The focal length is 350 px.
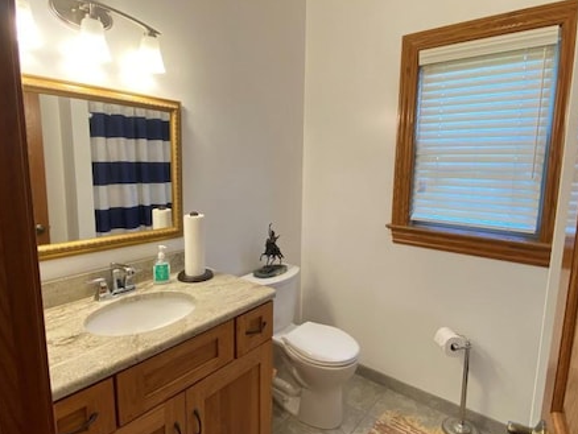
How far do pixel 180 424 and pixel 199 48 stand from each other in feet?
5.13

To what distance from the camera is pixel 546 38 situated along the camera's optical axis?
1540mm

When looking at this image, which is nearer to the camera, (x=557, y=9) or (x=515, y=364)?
(x=557, y=9)

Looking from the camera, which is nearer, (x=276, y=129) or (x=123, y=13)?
(x=123, y=13)

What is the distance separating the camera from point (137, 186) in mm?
1491

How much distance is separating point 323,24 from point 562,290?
203cm

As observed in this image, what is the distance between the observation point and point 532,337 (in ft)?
5.68

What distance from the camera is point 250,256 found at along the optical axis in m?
2.04

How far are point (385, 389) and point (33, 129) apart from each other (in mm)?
2272

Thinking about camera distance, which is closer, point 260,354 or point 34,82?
point 34,82

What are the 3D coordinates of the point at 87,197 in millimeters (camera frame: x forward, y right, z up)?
(1344, -791, 79)

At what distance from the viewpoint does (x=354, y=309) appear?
7.47 ft

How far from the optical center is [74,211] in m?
1.31

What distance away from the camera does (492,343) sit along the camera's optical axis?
1.83 m

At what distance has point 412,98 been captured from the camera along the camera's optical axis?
74.5 inches

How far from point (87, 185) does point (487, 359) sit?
2078 mm

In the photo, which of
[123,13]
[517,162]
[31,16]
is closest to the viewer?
[31,16]

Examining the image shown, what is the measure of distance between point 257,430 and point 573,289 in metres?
1.31

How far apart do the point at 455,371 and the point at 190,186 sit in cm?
174

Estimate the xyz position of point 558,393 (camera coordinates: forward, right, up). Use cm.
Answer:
(61, 45, -30)

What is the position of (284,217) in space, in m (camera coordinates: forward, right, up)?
(2.26, -0.04, 0.00)

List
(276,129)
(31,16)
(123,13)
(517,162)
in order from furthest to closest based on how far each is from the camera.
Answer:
(276,129), (517,162), (123,13), (31,16)

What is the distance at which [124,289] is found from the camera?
1397 millimetres
